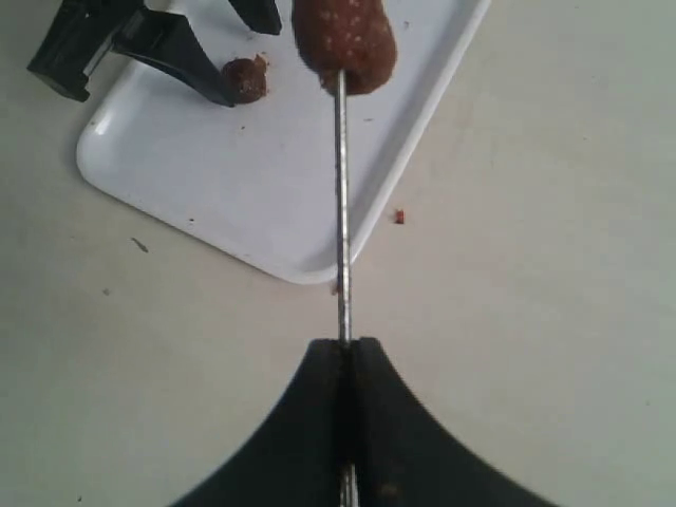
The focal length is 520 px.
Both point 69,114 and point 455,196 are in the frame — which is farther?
point 69,114

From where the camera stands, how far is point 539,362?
0.807 feet

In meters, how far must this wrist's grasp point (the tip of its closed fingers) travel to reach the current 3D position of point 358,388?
0.027

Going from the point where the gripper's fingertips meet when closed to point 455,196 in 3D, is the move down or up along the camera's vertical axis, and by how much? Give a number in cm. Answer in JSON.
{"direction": "up", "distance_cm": 5.3}

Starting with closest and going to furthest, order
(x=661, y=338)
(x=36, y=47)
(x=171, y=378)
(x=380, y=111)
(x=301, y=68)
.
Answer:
(x=661, y=338), (x=171, y=378), (x=380, y=111), (x=301, y=68), (x=36, y=47)

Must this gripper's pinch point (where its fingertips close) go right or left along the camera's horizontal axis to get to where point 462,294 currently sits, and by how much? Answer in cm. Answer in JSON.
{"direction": "right", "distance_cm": 6.2}

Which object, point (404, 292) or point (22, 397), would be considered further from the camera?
point (22, 397)

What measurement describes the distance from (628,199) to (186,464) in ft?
0.844

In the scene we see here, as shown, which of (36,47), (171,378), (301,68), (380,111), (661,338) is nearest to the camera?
(661,338)

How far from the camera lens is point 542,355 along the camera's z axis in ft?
0.810

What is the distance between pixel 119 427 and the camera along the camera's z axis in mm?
273

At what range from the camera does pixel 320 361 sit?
0.338 feet

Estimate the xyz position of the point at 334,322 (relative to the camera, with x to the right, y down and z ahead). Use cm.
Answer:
(-0.1, 4.6, 27.0)

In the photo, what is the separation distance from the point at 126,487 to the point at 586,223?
266mm

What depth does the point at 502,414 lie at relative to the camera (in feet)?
0.794

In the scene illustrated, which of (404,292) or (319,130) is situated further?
(319,130)

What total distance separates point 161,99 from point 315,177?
0.393 ft

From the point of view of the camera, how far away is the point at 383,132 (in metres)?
0.298

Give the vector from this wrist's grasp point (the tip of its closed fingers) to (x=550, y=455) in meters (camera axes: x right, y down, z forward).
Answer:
(0.094, 0.065, 0.113)

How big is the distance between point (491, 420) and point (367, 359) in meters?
0.165

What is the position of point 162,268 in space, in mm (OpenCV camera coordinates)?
(-99, 20, 298)

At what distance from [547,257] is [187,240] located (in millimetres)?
196

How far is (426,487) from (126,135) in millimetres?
318

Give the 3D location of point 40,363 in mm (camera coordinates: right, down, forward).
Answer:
(-165, 73, 293)

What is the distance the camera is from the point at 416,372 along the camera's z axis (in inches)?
10.03

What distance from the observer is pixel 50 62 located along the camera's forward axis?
0.243 metres

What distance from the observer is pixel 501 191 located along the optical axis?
276 mm
